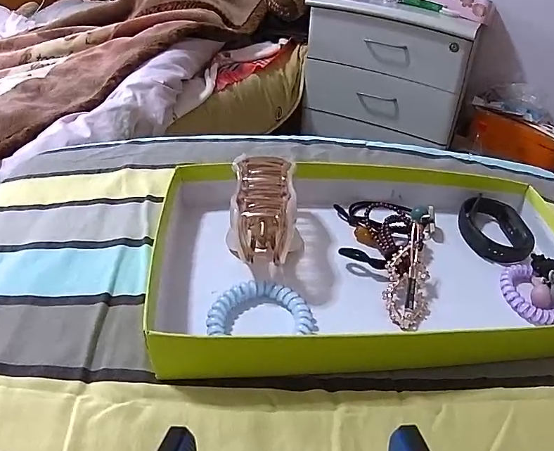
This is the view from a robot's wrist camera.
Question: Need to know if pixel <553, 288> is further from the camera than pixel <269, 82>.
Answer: No.

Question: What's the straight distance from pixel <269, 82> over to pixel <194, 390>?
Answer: 0.916 m.

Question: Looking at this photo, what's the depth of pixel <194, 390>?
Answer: 0.185 m.

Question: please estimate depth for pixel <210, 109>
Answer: 0.856 m.

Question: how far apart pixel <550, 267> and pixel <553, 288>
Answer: 0.017 m.

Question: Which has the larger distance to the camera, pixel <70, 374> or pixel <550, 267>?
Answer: Pixel <550, 267>.

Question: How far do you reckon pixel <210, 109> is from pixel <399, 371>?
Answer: 0.752 m.

